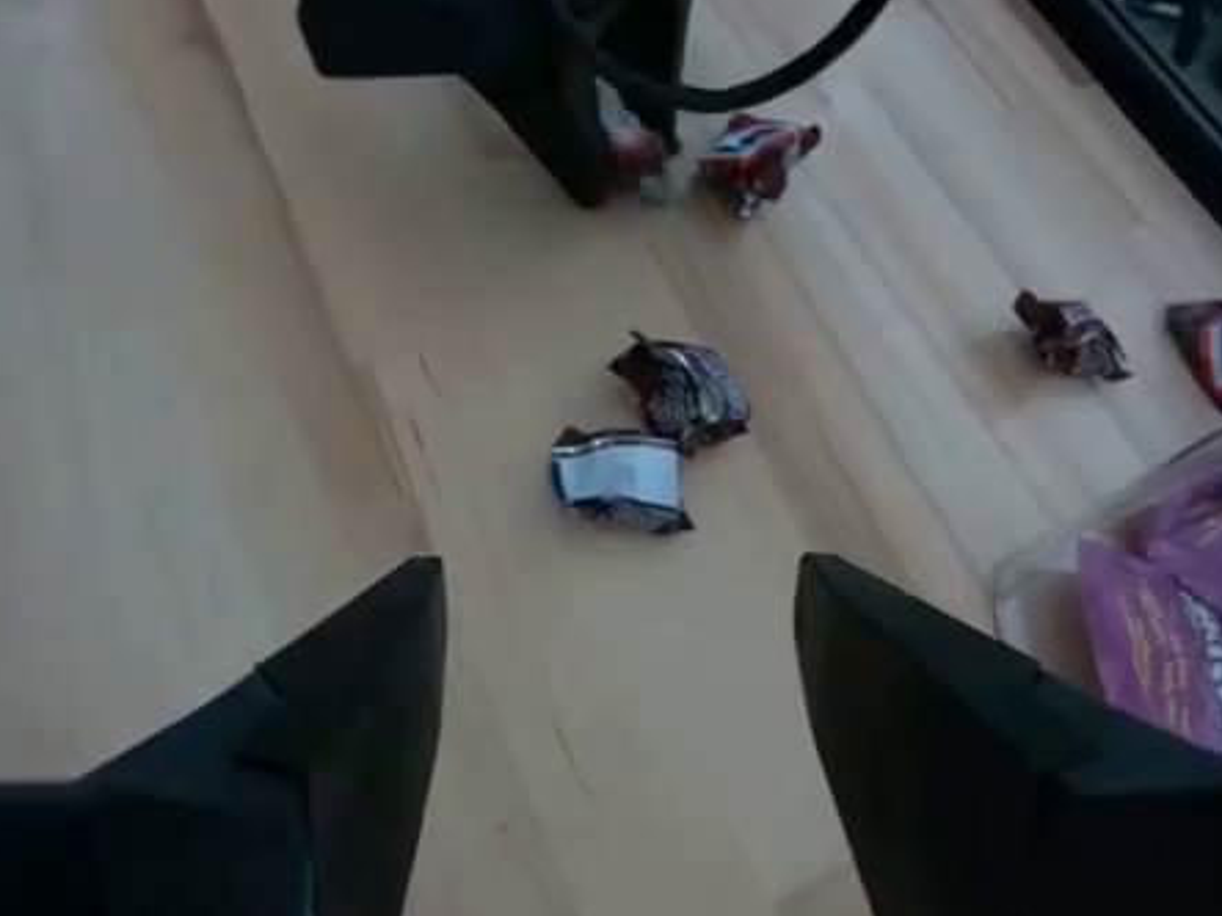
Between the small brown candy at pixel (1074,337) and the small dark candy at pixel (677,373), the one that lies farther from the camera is the small brown candy.
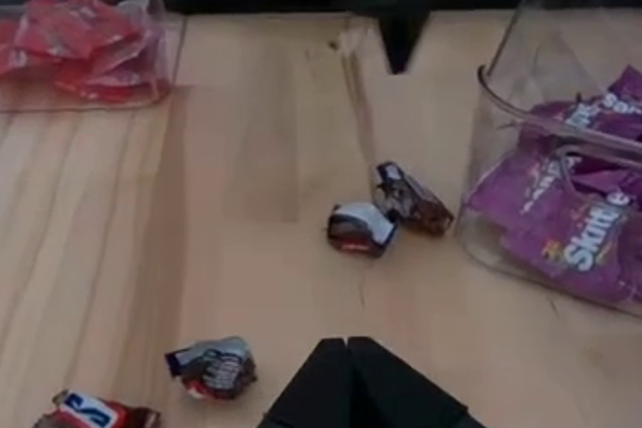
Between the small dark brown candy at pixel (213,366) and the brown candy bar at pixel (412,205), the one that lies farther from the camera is the brown candy bar.
